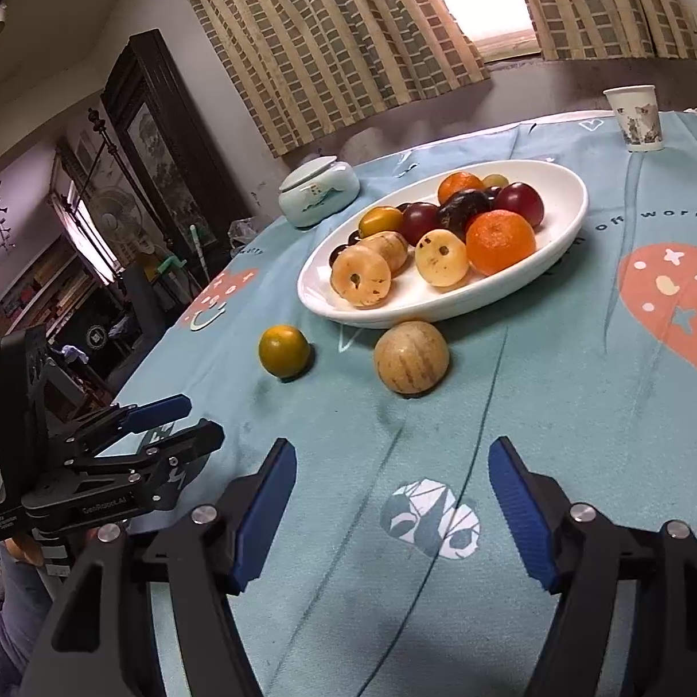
> If a second camera were placed far out along the first camera's view direction, facing back at it, which object would it see as more distant, the paper cup or the pale lidded ceramic jar?
The paper cup
> If someone behind the camera can't find the paper cup, should I say check to the left or right of the pale lidded ceramic jar?
Right
> Would rotating the camera to the right push the paper cup further from the centre of view?
No
> Would it be incorrect to say the pale lidded ceramic jar sits farther from the lens than the tan striped melon?
No
> Rebuilding this photo as paper cutout layers, should the paper cup be placed in front of the tan striped melon?
No
